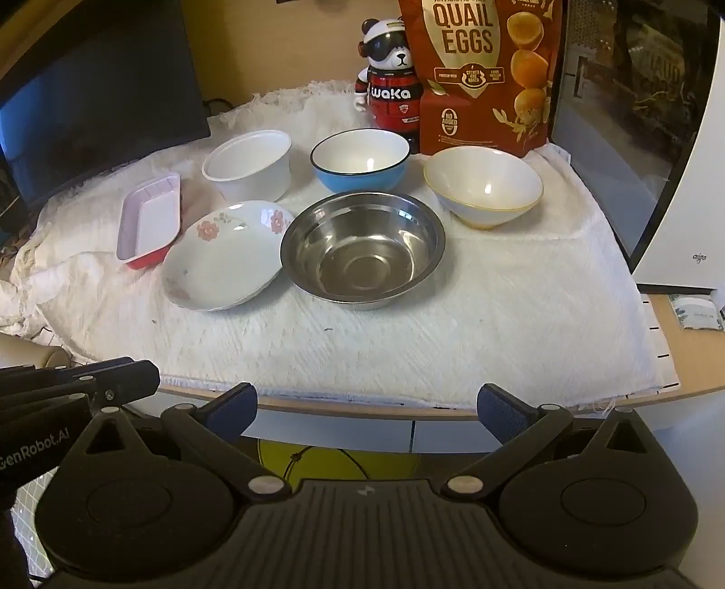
Is the distance from the camera to the point at (329, 237) smaller than the distance from the camera to the point at (178, 440)?
No

I'm wondering how far the point at (329, 237) is from the point at (503, 226).
0.228 m

Give me the depth of the point at (503, 226).
0.418 m

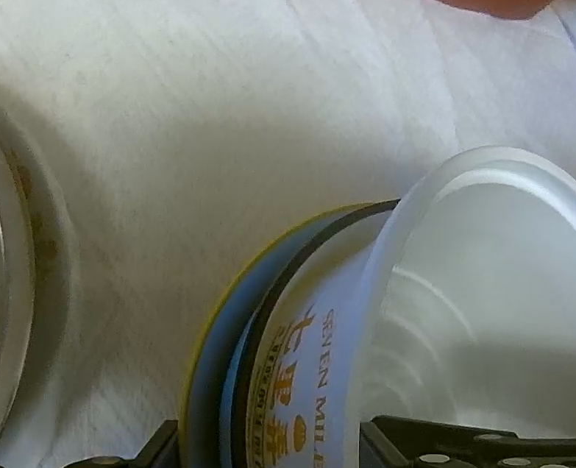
Is the distance from the camera to the point at (1, 290) smaller than the distance from the camera to the point at (114, 328)?
Yes

I'm wondering how far the point at (114, 328) is from the point at (566, 351).
0.167 m

Give me the depth of the point at (179, 356).
0.208 m

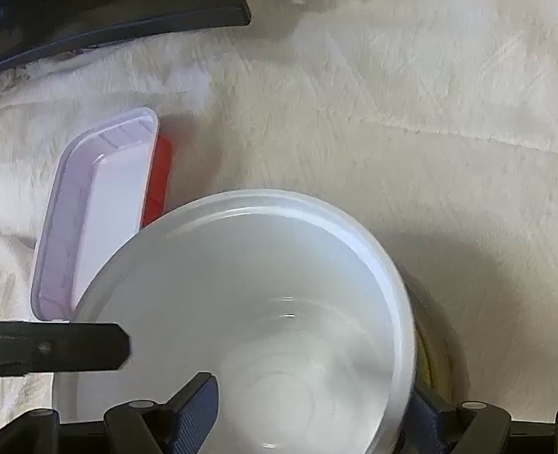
Is the distance from the camera to the point at (528, 61) smaller than the distance from the camera to the point at (30, 347)?
No

I'm wondering how far the point at (436, 98) is from the point at (51, 31).
0.445 m

Give me the depth of the point at (51, 31).
0.476 m

